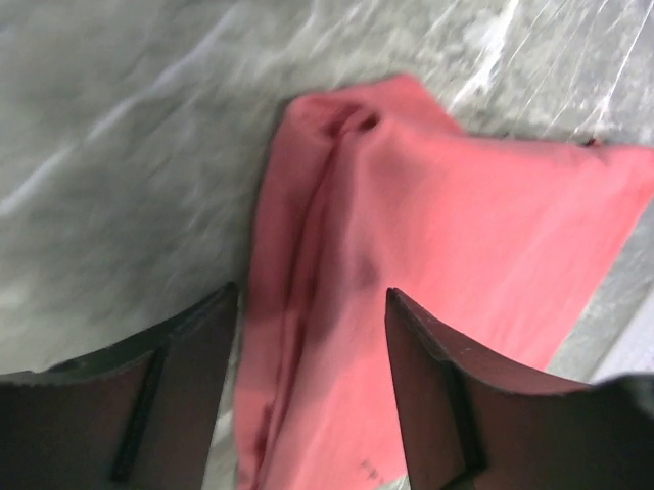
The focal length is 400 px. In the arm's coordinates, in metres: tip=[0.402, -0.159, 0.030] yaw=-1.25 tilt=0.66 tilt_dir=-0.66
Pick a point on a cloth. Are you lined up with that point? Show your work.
Cloth: pixel (501, 234)
Where the gripper would land if lowered vertically: (309, 295)
Error right in the image ≈ 0.102 m
Error up in the image ≈ 0.000 m
Image right, in the arm's axes = (cos(yaw), sin(yaw)) = (cos(-1.25), sin(-1.25)) = (0.315, -0.949)
Image up, in the arm's axes = (-sin(yaw), cos(yaw)) = (0.949, 0.315)
Move = error right × image right + error up × image up = 0.102 × (0.315, -0.949) + 0.000 × (0.949, 0.315) = (0.032, -0.097) m
New position = tip + move = (0.402, -0.159) + (0.032, -0.097) = (0.434, -0.256) m
Distance to move = √(0.032² + (-0.097)²) = 0.102 m
Lined up (within 0.02 m)? 0.102 ≥ 0.02, so no
